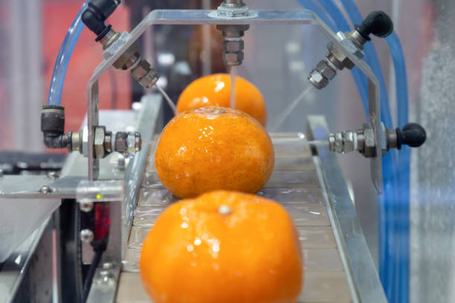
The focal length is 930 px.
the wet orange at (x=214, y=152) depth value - 56.3 centimeters.
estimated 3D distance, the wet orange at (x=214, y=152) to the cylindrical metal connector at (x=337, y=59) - 10.8 centimeters.
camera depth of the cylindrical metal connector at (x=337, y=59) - 60.6 centimeters.
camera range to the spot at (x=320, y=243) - 55.0 centimeters.
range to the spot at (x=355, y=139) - 60.9 centimeters.
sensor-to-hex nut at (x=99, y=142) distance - 59.3 centimeters.
